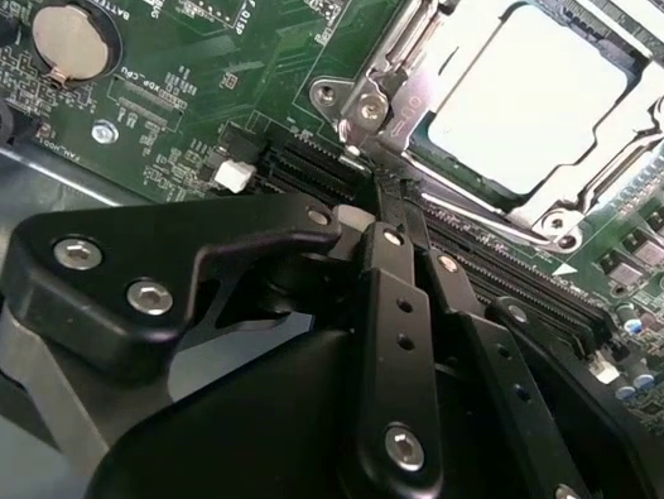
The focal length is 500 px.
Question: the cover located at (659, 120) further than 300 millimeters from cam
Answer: no

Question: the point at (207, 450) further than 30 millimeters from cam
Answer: yes

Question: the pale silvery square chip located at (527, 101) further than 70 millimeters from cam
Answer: yes

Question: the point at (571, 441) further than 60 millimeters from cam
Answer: yes

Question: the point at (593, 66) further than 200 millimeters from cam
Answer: no

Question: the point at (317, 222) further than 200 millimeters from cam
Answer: no

